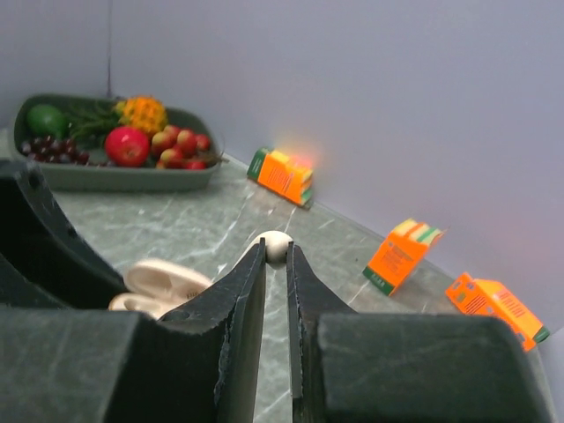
**What depth would a depth sensor at the camera report for the spot at (344, 159)?
(A) 1.464m (B) 0.753m**
(B) 0.753m

**Find the real distance, not the image one, between the spot at (69, 342) and the spot at (141, 193).
(A) 0.247m (B) 0.151m (C) 0.405m (D) 0.663m**
(D) 0.663m

**How much extra distance from the camera does the spot at (198, 237) have compared with the spot at (69, 342)?
(A) 0.578m (B) 5.488m (C) 2.591m (D) 1.223m**
(A) 0.578m

**Depth comparison between the spot at (141, 193) and the spot at (264, 189): which is farther?
(A) the spot at (264, 189) (B) the spot at (141, 193)**
(A) the spot at (264, 189)

**Is the separation between the spot at (24, 293) and the camera under 0.3m?
(A) Yes (B) No**
(A) Yes

